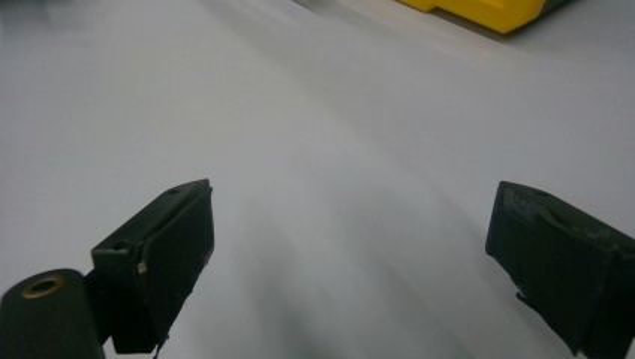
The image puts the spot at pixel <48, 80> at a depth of 10 inches.
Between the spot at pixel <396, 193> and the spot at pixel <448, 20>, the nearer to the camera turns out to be the spot at pixel <396, 193>.
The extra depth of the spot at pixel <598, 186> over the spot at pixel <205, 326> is 1 inch.
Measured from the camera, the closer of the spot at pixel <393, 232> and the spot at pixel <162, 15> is the spot at pixel <393, 232>.
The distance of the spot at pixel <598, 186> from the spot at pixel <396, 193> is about 4 inches.
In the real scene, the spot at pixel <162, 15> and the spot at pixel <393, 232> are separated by 11 inches, point to point.
